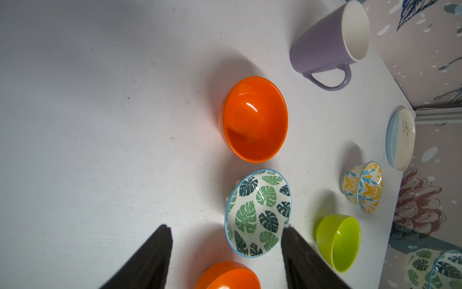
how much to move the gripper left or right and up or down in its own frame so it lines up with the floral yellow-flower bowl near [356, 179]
The gripper should go 295 millimetres right and 152 millimetres down.
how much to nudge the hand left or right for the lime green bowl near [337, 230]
Maybe 219 millimetres right.
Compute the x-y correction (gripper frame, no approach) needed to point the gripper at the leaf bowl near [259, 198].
The in-plane displacement from the gripper axis to the leaf bowl near [259, 198] amounts to 54 millimetres right and 124 millimetres down.
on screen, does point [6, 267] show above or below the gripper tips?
In the photo, point [6, 267] is below the gripper tips.
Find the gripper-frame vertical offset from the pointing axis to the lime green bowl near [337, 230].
The gripper's vertical error to the lime green bowl near [337, 230], expressed in its own frame, is 207 millimetres down.
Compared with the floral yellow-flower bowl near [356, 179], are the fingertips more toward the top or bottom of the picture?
The fingertips are closer to the bottom edge than the floral yellow-flower bowl near [356, 179].
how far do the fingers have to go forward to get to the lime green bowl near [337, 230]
151 millimetres forward.
